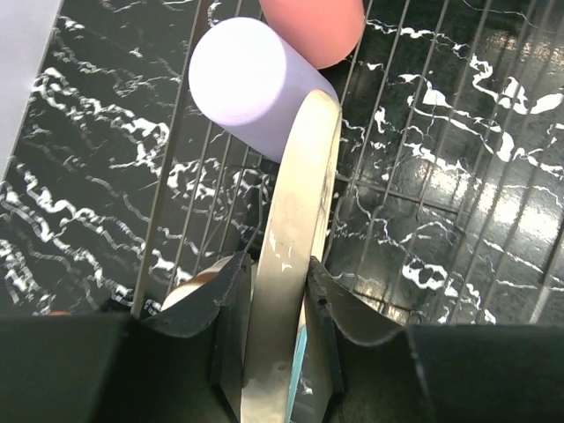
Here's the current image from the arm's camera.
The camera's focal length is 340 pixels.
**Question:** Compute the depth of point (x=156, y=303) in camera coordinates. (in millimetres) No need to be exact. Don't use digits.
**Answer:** Four hundred two millimetres

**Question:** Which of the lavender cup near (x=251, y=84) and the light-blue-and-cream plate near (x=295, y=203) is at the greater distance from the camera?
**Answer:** The lavender cup

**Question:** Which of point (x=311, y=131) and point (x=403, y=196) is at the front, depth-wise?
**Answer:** Point (x=311, y=131)

